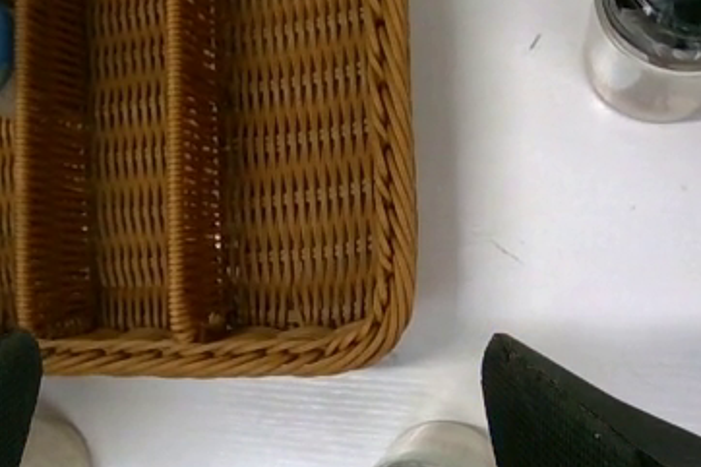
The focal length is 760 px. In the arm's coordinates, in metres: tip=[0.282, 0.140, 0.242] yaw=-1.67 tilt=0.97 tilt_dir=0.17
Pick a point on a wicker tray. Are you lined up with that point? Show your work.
Wicker tray: pixel (190, 206)
Going straight down, the gripper lands at: (451, 311)
Error right in the picture: about -0.110 m
Error up in the picture: about 0.048 m
Picture right, in the arm's axes = (cos(yaw), sin(yaw)) = (cos(-1.67), sin(-1.67)) = (-0.099, -0.995)
Picture up, in the arm's axes = (-sin(yaw), cos(yaw)) = (0.995, -0.099)
Move = error right * picture right + error up * picture up = -0.110 * (-0.099, -0.995) + 0.048 * (0.995, -0.099) = (0.059, 0.105) m
Goal = tip + move = (0.282, 0.140) + (0.059, 0.105) = (0.341, 0.245) m
Length of the move = sqrt(0.059^2 + 0.105^2) = 0.120 m
Lined up (within 0.02 m)? 0.120 >= 0.02, so no
